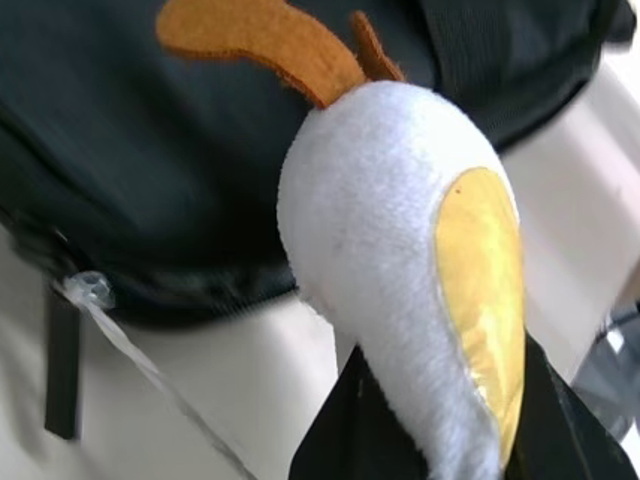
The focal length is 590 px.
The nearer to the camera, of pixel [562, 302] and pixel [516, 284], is pixel [516, 284].
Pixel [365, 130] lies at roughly 7 centimetres from the camera.
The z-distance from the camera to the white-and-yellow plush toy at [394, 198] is 6 centimetres.
